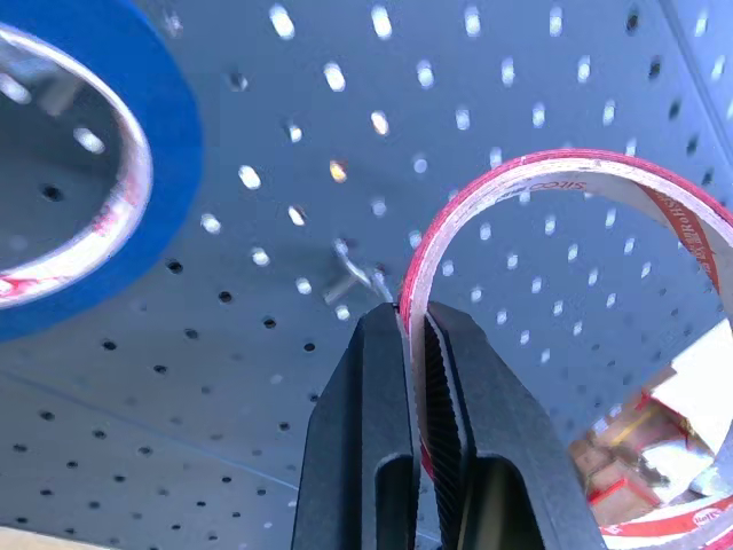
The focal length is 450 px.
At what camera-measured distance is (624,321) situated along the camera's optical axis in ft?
0.813

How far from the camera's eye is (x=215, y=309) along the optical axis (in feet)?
0.553

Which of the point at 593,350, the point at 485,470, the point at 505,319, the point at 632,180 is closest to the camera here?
the point at 485,470

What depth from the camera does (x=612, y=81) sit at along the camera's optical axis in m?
0.168

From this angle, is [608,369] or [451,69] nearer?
[451,69]

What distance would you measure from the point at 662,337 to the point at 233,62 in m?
0.279

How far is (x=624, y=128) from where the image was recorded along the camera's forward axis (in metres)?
0.181

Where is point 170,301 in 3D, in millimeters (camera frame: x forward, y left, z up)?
(161, 68, -9)

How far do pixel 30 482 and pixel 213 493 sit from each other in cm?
8.0

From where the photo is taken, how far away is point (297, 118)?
13.8 cm

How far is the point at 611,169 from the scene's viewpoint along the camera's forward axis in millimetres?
87

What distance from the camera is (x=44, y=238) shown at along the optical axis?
13.4 centimetres

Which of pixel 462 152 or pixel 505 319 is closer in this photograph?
pixel 462 152

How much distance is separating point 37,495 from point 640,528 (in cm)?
23.3

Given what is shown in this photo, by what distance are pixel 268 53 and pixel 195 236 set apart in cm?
6.2

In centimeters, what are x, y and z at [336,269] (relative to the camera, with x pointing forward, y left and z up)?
(17.1, 0.9, 0.3)

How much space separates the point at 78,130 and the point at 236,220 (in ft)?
0.165

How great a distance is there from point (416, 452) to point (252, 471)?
0.194 meters

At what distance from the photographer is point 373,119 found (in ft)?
0.477

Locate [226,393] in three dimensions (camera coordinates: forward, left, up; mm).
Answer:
(194, 58, -50)

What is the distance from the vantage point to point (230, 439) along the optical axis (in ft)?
0.695

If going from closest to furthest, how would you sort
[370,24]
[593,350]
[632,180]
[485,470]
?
1. [485,470]
2. [632,180]
3. [370,24]
4. [593,350]
